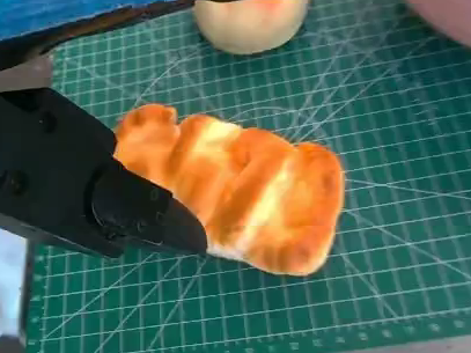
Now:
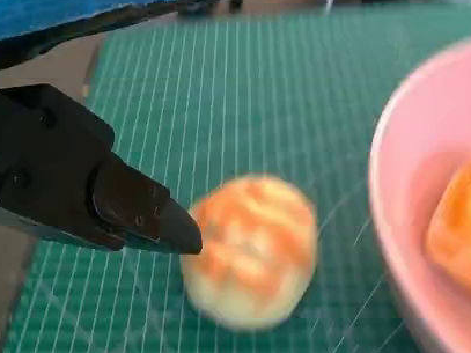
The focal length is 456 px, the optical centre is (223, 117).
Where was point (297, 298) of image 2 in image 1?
[300, 13]
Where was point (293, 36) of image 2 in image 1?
out of view
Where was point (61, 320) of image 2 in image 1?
[93, 77]
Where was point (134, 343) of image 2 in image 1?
[161, 81]
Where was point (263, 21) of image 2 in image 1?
out of view
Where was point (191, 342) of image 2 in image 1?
[210, 71]
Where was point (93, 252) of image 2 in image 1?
hidden
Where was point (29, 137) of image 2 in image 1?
on the gripper
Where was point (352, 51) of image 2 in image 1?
out of view
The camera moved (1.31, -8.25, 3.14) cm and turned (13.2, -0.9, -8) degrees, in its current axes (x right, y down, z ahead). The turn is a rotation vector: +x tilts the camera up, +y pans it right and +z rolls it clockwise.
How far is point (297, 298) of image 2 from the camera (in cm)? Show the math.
Same point in image 1: (300, 13)
Lens distortion: small
Corrected for the turn = (300, 13) rotated by (-13.2, 0.9, 8) degrees = (312, 131)
Parallax in y = 131 - 298 = -167 px
Pixels from centre = 131 - 117 = 14 px
Depth = (focal length · move down - pixels from centre · move ahead) / parallax = (456 · (-8.25) - 14 · 3.14) / (-167) = (-3762 - 43.96) / (-167) = -3805.96 / (-167) = 22.8 cm
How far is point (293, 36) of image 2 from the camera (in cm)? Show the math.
Same point in image 1: out of view, so can't triangulate
Depth ≈ 39.3 cm
